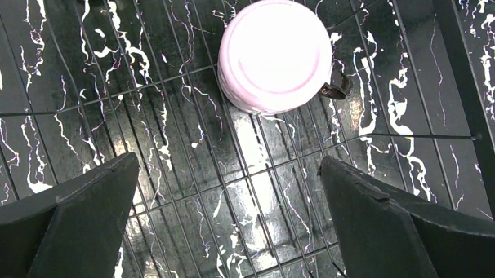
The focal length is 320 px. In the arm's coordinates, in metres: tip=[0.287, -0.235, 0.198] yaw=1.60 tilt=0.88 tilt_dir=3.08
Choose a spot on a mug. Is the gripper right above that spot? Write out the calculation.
Mug: pixel (274, 67)
Where the gripper would land: (212, 140)
Error right in the image ≈ 0.040 m
Error up in the image ≈ 0.060 m
Image right, in the arm's axes = (cos(yaw), sin(yaw)) = (cos(1.60), sin(1.60)) = (-0.029, 1.000)
Image up, in the arm's axes = (-sin(yaw), cos(yaw)) = (-1.000, -0.029)
Move = error right * image right + error up * image up = 0.040 * (-0.029, 1.000) + 0.060 * (-1.000, -0.029) = (-0.061, 0.038) m
New position = tip + move = (0.287, -0.235) + (-0.061, 0.038) = (0.226, -0.197) m
Length of the move = sqrt((-0.061)^2 + 0.038^2) = 0.072 m
Lined up (within 0.02 m)? 0.072 >= 0.02, so no
